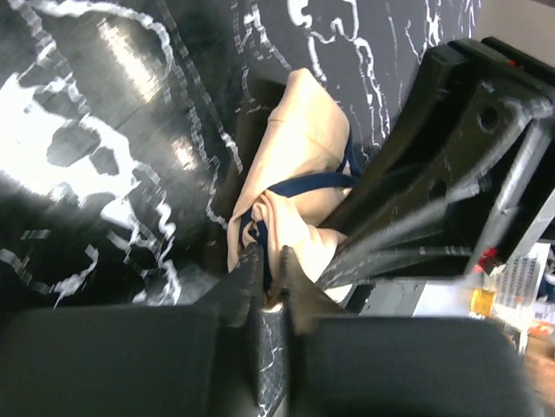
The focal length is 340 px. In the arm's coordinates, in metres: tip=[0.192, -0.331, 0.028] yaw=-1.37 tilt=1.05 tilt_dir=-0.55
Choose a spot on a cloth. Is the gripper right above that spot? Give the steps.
Cloth: at (303, 142)
Where the gripper would land: (242, 247)
Offset right in the image: about 0.025 m
Offset up in the image: about 0.050 m
Image right, in the arm's axes = (cos(yaw), sin(yaw)) = (cos(-1.37), sin(-1.37)) = (0.199, -0.980)
Image up, in the arm's axes = (-sin(yaw), cos(yaw)) = (0.980, 0.199)
Move = offset right * image right + offset up * image up = 0.025 * (0.199, -0.980) + 0.050 * (0.980, 0.199) = (0.054, -0.015) m
Target = tip + move = (0.192, -0.331) + (0.054, -0.015) = (0.246, -0.346) m
Distance to move = sqrt(0.054^2 + (-0.015)^2) = 0.056 m
Lined up (within 0.02 m)? 0.056 >= 0.02, so no
